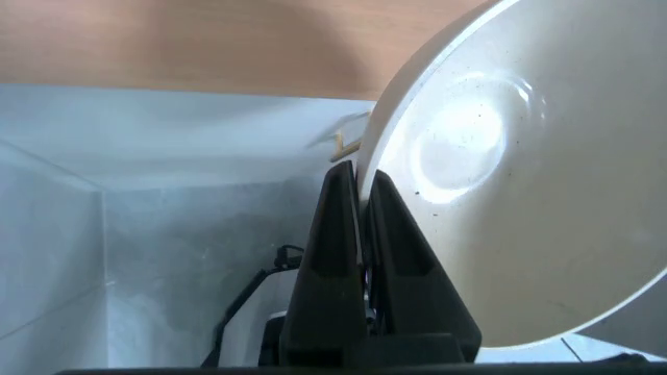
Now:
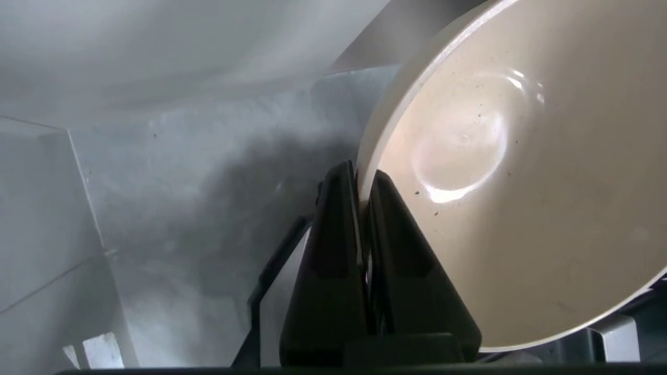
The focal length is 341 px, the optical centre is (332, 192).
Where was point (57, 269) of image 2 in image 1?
[83, 288]
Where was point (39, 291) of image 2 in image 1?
[74, 300]
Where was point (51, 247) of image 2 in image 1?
[83, 271]
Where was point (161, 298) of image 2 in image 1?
[139, 326]
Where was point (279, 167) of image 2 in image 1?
[251, 233]
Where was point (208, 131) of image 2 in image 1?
[204, 201]
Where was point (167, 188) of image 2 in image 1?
[164, 239]
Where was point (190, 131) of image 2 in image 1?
[190, 200]
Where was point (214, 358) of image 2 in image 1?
out of view
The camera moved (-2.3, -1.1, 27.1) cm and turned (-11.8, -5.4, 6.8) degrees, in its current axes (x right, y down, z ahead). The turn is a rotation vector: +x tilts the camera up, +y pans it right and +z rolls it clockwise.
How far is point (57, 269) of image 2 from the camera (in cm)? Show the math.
In image 1: (83, 288)
Lens distortion: small
With the camera's turn undone = (83, 288) rotated by (11.8, 5.4, -6.8) degrees = (146, 236)
Parallax in x = 146 - 57 = 89 px
Pixels from centre = 146 - 332 = -186 px
Depth = (focal length * move right - pixels from centre * move ahead) / parallax = (341 * (-2.3) - (-186) * 27.1) / 89 = (-784.3 - (-5040.6)) / 89 = 4256.3 / 89 = 47.8 cm
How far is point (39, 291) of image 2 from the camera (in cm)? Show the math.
In image 1: (74, 300)
Lens distortion: small
With the camera's turn undone = (74, 300) rotated by (11.8, 5.4, -6.8) degrees = (141, 247)
Parallax in x = 141 - 39 = 102 px
Pixels from centre = 141 - 332 = -191 px
Depth = (focal length * move right - pixels from centre * move ahead) / parallax = (341 * (-2.3) - (-191) * 27.1) / 102 = (-784.3 - (-5176.1)) / 102 = 4391.8 / 102 = 43.1 cm
